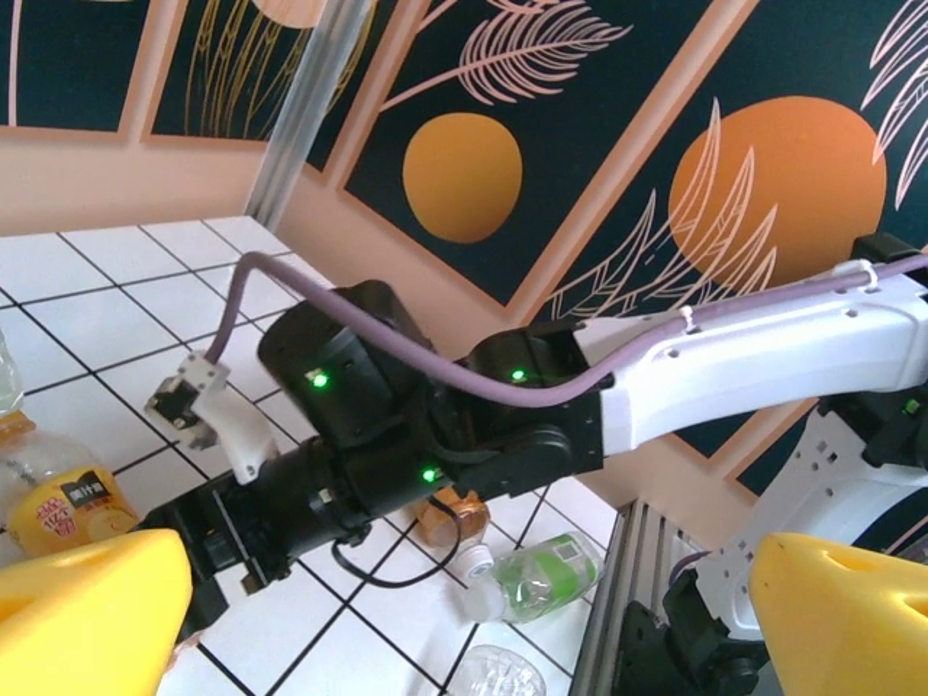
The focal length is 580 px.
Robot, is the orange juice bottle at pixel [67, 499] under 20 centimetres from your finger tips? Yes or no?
no

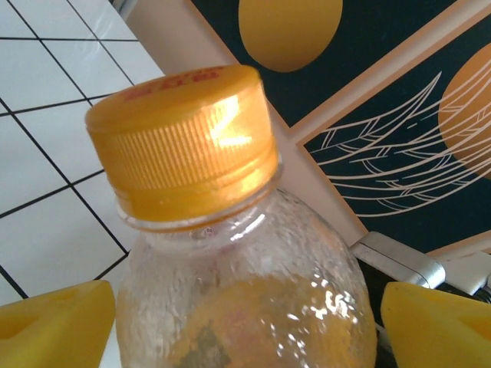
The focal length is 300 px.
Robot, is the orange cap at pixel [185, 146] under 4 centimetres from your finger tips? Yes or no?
no

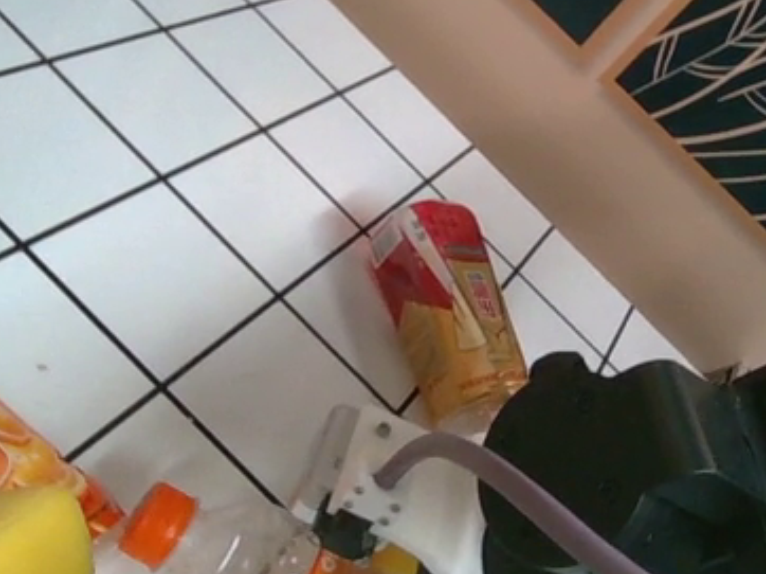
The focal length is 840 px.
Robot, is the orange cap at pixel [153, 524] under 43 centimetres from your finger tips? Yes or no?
yes

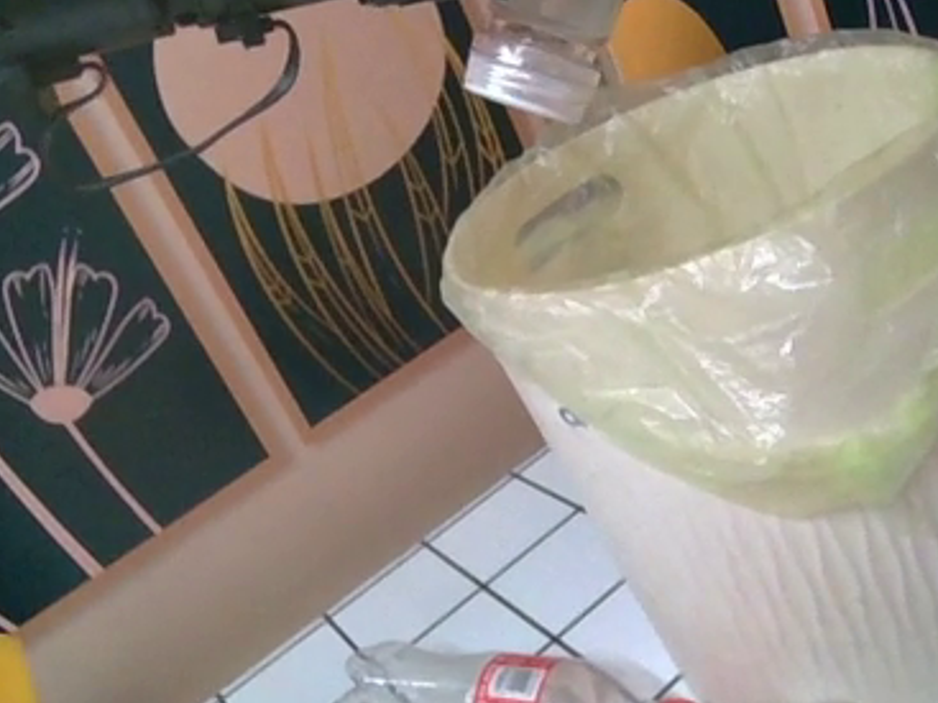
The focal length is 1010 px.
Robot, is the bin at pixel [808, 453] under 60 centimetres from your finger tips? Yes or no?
yes

